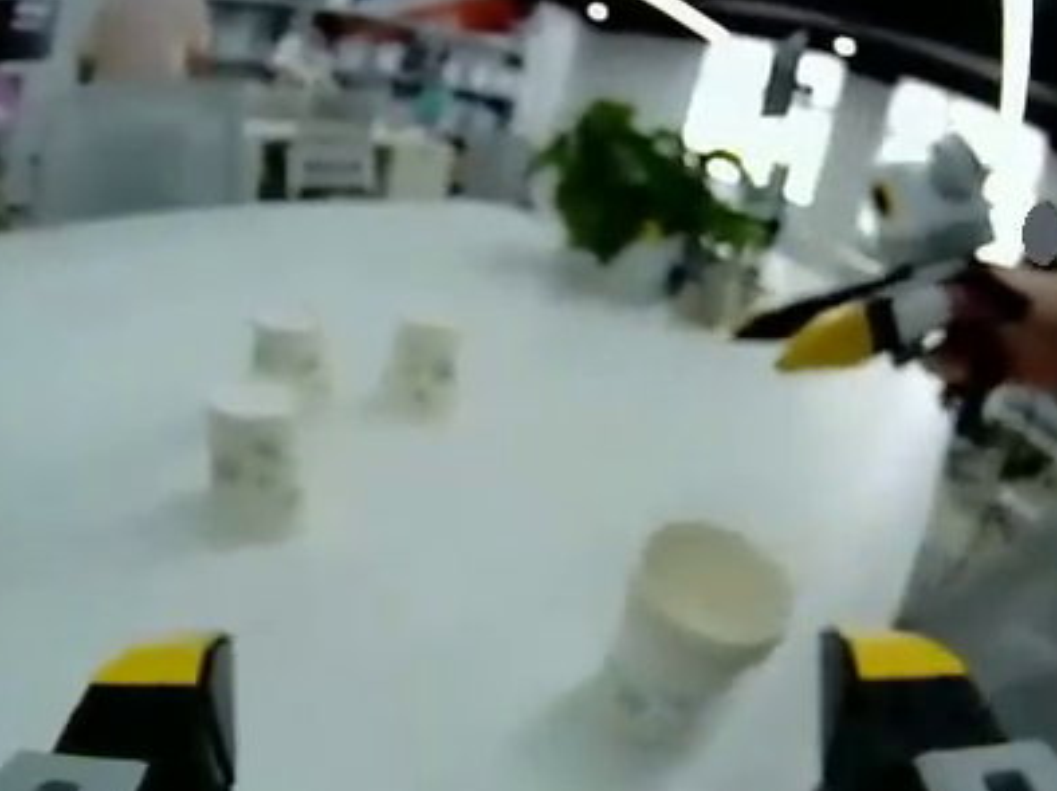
Of the green plant @ (x=629, y=180) and the paper cup @ (x=419, y=382), which has the smaller depth? Reply in plain English. -> It looks like the paper cup is nearer.
length the paper cup @ (x=419, y=382) please
Answer in millimeters. Reply in plain English. -> Roughly 77 mm at its longest.
How much is the width of the paper cup @ (x=419, y=382)? Answer in millimeters. Reply in plain English. -> That'd be about 55 mm.
